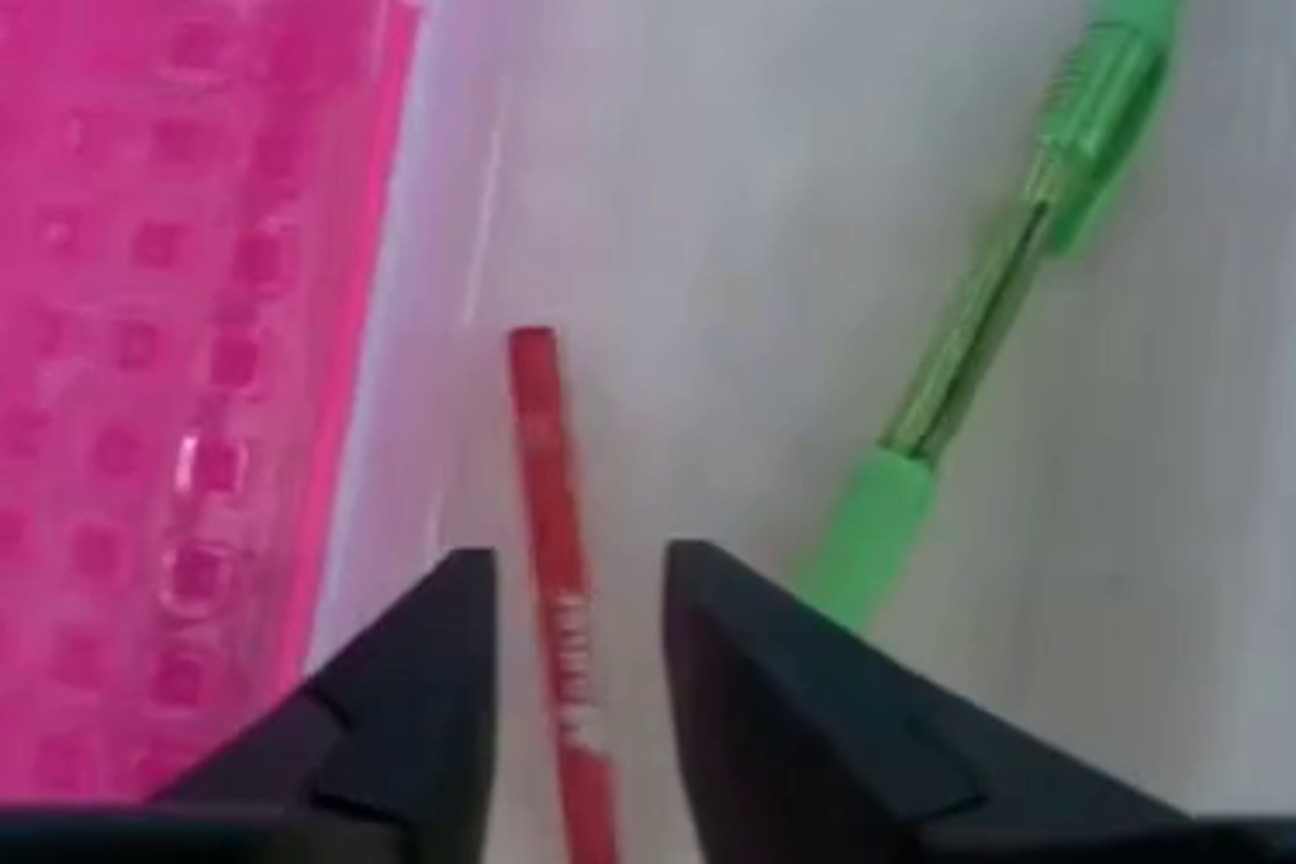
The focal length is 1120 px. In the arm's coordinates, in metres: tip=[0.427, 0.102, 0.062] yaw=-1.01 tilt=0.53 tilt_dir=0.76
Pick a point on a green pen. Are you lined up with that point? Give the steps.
Green pen: at (1014, 292)
Spot straight below the gripper: (600, 600)
Gap right in the image ≈ 0.061 m
Gap up in the image ≈ 0.044 m
Image right, in the arm's axes = (cos(yaw), sin(yaw)) = (cos(-1.01), sin(-1.01)) = (0.532, -0.847)
Image up, in the arm's axes = (-sin(yaw), cos(yaw)) = (0.847, 0.532)
Move = gap right * image right + gap up * image up = 0.061 * (0.532, -0.847) + 0.044 * (0.847, 0.532) = (0.070, -0.028) m
Target = tip + move = (0.427, 0.102) + (0.070, -0.028) = (0.497, 0.074) m
Distance to move = sqrt(0.070^2 + (-0.028)^2) = 0.075 m
Lined up (within 0.02 m)? 0.075 >= 0.02, so no
